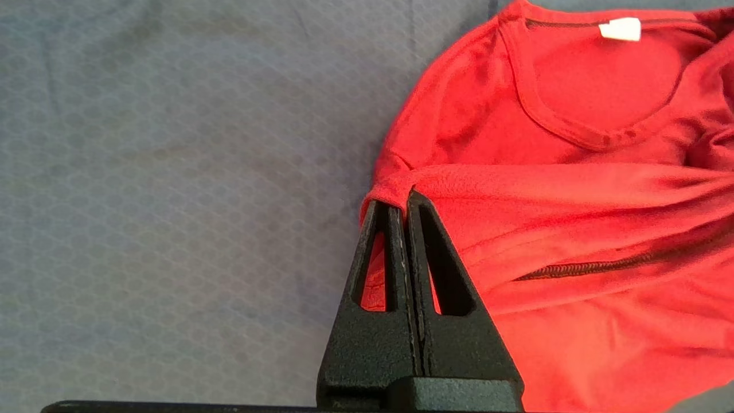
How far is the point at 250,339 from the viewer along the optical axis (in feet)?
0.612

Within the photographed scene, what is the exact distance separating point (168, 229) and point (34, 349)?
0.071m

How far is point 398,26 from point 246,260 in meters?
0.156

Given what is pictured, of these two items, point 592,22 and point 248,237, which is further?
point 592,22

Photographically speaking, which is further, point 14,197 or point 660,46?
point 660,46

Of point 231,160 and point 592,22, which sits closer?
point 231,160

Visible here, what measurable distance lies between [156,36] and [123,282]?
0.378ft

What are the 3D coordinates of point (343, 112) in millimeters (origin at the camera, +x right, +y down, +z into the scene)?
(-13, -54, 202)

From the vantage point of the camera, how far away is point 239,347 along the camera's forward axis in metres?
0.185

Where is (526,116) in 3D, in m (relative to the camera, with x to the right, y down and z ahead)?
(0.098, -0.059, 0.229)

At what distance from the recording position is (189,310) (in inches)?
6.96

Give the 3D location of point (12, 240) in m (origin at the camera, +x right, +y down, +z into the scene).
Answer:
(-0.146, 0.012, 0.152)

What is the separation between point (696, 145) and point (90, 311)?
0.376 meters

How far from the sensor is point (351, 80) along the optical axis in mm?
204

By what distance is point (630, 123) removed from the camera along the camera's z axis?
0.251 meters

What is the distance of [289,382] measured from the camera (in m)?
0.195

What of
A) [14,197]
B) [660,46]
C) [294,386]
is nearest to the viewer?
[14,197]

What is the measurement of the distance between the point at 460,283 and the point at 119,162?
0.158 m

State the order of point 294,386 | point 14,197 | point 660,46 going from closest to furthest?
point 14,197, point 294,386, point 660,46

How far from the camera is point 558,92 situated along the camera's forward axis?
238 millimetres

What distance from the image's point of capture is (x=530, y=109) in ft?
0.746

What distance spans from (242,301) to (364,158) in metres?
0.098

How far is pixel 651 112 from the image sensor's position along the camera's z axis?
25.8 centimetres
